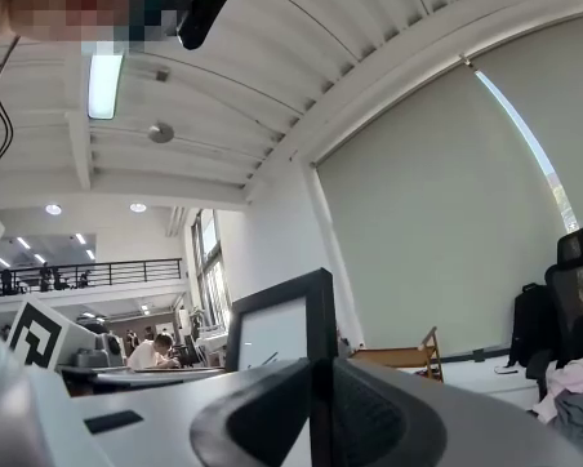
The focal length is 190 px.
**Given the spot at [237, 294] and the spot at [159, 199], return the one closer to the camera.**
spot at [159, 199]

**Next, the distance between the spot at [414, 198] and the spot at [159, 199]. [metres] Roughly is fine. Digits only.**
2.8

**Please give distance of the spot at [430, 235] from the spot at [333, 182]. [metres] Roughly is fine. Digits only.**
1.1

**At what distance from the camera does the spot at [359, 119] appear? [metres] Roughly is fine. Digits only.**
1.8

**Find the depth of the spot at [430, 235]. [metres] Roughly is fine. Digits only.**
1.3

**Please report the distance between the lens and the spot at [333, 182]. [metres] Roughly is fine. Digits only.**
2.1

